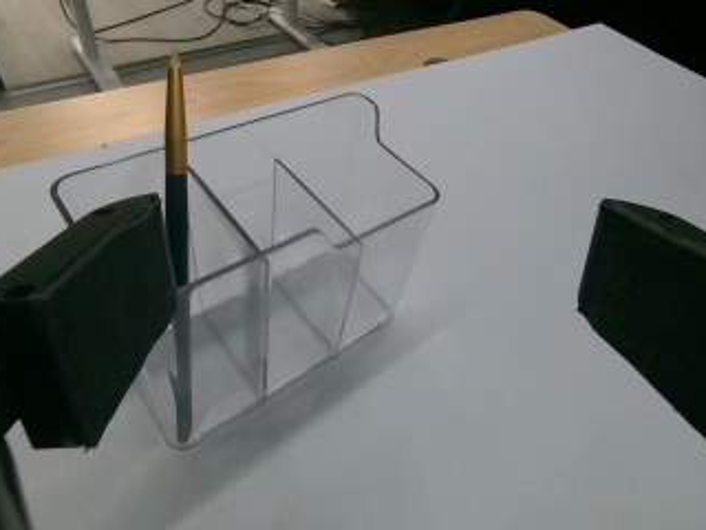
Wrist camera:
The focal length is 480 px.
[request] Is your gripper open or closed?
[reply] Open
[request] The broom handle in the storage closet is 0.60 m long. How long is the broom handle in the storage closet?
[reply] 0.60 m
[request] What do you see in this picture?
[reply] A clear plastic organizer with a dark and gold pen in it stands on a white surface, between two black gripper fingers.
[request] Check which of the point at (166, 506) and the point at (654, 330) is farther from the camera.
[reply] point at (166, 506)
